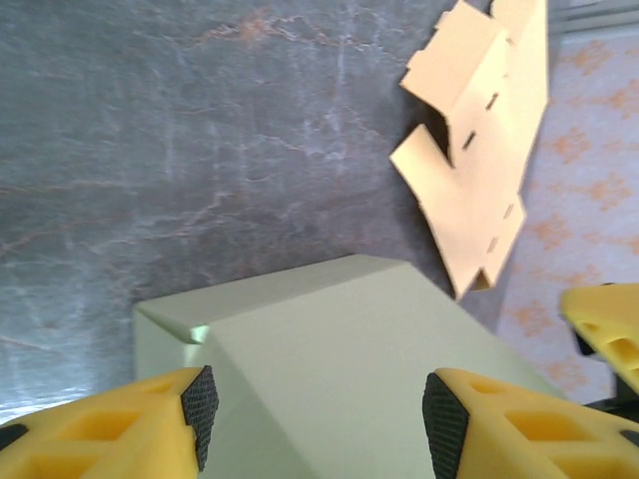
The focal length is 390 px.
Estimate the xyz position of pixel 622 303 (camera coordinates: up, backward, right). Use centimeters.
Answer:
(-2.8, -16.9, 13.4)

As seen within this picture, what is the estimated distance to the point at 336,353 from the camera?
141 mm

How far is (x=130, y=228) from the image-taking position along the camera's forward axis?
142 millimetres

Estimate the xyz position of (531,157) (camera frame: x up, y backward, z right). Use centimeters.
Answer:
(12.7, -59.4, 33.1)

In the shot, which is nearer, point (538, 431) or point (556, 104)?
point (538, 431)

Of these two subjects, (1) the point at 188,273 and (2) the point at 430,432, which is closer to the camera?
(2) the point at 430,432

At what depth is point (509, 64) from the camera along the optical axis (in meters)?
0.327

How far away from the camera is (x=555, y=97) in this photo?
637mm

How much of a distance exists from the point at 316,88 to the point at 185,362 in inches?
5.80

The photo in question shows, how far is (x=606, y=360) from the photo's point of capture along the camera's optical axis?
173 millimetres

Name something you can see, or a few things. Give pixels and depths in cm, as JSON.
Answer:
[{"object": "box", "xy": [329, 349], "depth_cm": 14.1}]

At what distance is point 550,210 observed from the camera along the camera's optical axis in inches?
24.20

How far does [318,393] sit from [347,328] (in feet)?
0.123

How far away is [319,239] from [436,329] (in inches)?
3.21

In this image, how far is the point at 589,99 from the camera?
0.609 m

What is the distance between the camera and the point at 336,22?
0.205 meters

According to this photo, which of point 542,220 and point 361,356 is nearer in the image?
point 361,356
